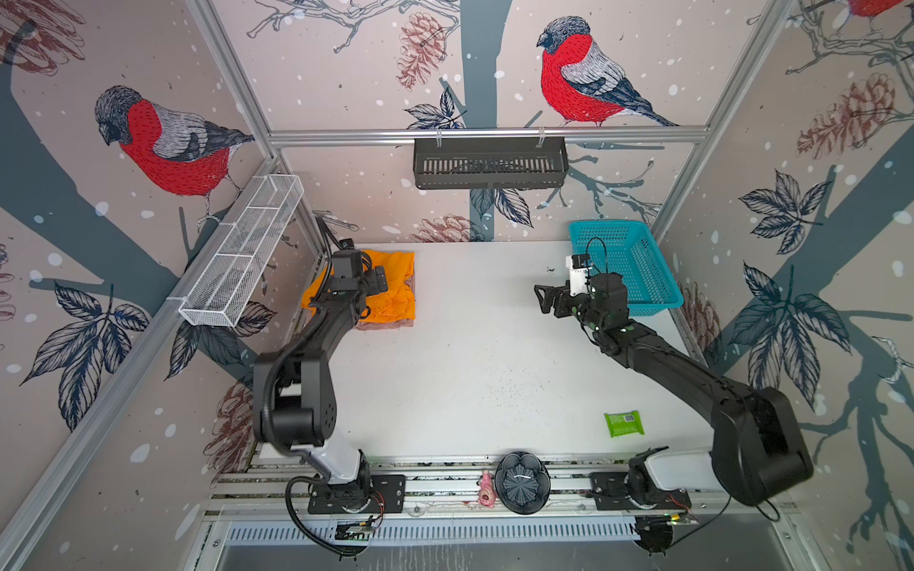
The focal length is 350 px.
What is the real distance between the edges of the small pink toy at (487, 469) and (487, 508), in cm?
7.0
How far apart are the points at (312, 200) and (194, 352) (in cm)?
56.8
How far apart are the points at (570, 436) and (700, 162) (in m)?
0.841
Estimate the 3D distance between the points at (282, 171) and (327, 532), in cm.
90.9
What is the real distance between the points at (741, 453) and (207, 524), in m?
0.972
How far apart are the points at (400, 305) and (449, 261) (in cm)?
26.7
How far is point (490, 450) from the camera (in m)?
0.795
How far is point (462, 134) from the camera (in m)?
0.966
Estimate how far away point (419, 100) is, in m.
0.899
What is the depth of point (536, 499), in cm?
71.5
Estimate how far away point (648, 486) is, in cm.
65.3
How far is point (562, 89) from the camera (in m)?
0.885
